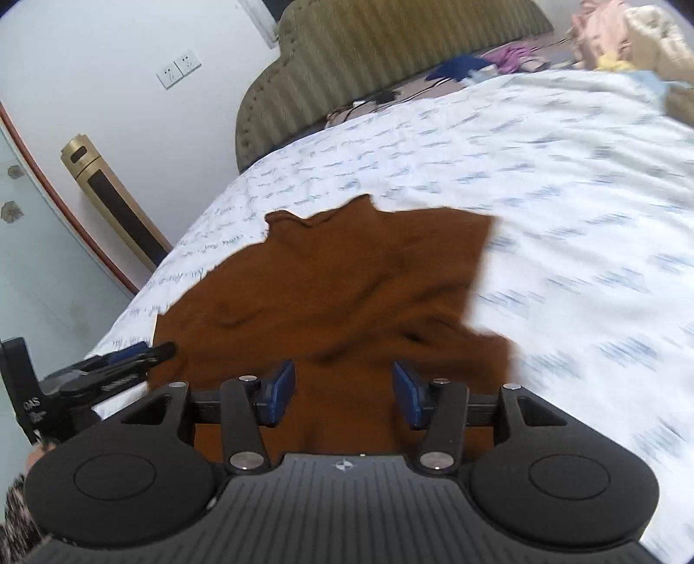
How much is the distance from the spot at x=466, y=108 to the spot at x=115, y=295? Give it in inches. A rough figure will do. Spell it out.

fifty-six inches

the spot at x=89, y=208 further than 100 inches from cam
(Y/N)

N

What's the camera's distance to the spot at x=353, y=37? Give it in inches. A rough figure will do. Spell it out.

forty-one inches

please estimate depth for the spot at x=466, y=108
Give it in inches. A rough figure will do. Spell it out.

nineteen inches

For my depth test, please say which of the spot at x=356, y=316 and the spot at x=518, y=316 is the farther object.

the spot at x=356, y=316

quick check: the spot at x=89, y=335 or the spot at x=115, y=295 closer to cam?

the spot at x=89, y=335

